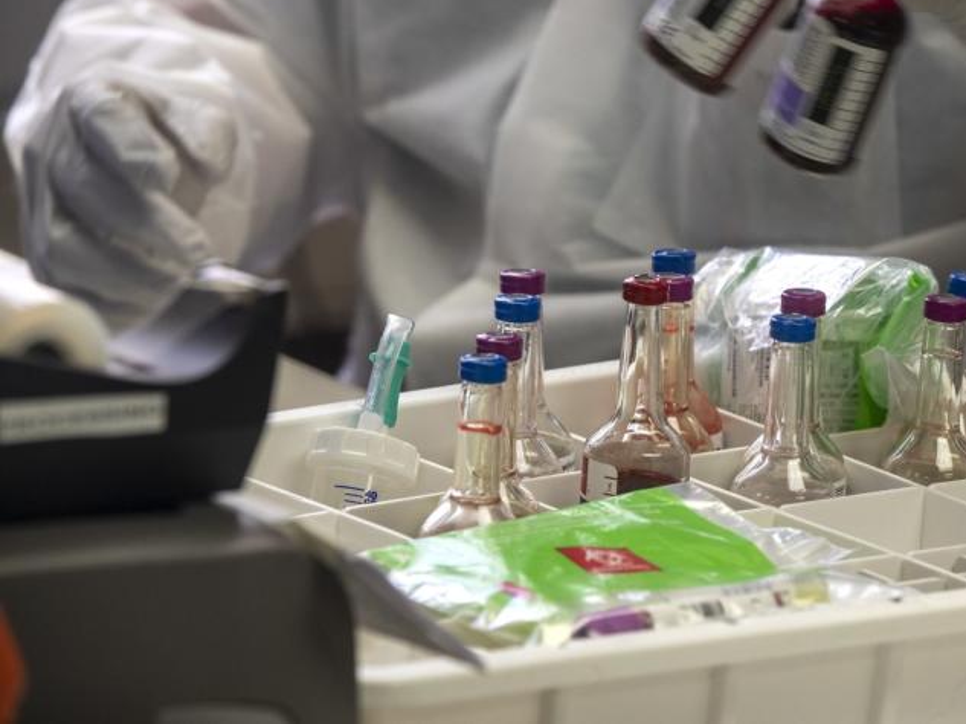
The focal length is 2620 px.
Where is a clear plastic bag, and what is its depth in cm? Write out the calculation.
Location: (614, 572)
Edge pixels: (389, 576), (898, 590)
Size in the image = √((898 - 389)² + (590 - 576)²) = 509 px
Actual size ≈ 17.3 cm
Depth = focal length · actual size / size in the image = 2620 · 17.3 / 509 = 89.0 cm
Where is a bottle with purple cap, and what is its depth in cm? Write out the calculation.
Location: (534, 356)
Edge pixels: (511, 268), (563, 471)
Size in the image = √((563 - 511)² + (471 - 268)²) = 210 px
Actual size ≈ 8.4 cm
Depth = focal length · actual size / size in the image = 2620 · 8.4 / 210 = 104.8 cm
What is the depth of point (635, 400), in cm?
101.9
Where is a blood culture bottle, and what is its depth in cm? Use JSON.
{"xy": [833, 69], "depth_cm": 108.1}
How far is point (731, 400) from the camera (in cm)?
111.2
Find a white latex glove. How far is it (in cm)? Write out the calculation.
Location: (122, 194)
Edge pixels: (98, 310), (147, 90)
Size in the image = √((147 - 98)² + (310 - 90)²) = 225 px
Actual size ≈ 13.1 cm
Depth = focal length · actual size / size in the image = 2620 · 13.1 / 225 = 152.5 cm
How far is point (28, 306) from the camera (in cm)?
79.1
